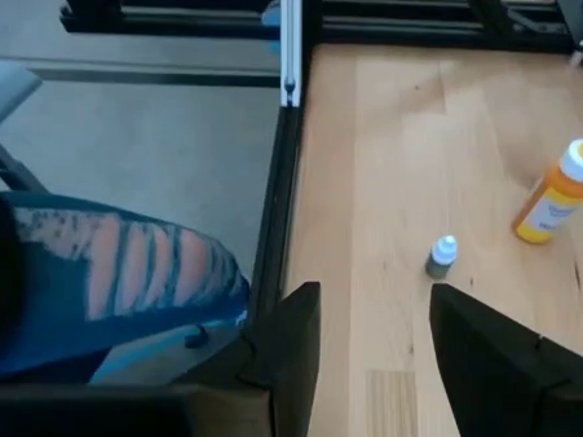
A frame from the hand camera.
Suppose the picture is rotated 180 degrees. Which side of the gripper would the tiny white-capped bottle at (444, 250) then be on, left or right?
Left
If a tag for the gripper must sit beside it facing the yellow squeeze bottle at (565, 188), should it go on the gripper's right or left side?
Right
With x increasing toward the image's left edge, which of the yellow squeeze bottle at (565, 188) or the tiny white-capped bottle at (444, 250) has the larger x?
The tiny white-capped bottle
